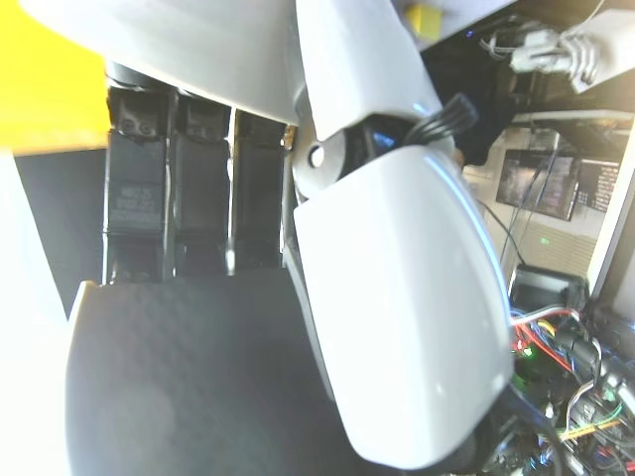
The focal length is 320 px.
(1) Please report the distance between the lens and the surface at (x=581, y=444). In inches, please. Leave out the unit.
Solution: 13.9
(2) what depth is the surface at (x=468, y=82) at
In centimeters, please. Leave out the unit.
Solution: 133.3
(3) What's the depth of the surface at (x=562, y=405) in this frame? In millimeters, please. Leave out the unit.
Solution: 344
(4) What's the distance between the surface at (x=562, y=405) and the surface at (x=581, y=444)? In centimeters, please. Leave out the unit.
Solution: 6.7
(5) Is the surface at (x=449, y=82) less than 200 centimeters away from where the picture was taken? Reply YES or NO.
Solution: YES.
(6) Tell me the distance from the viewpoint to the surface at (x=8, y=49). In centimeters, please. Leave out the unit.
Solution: 14.7
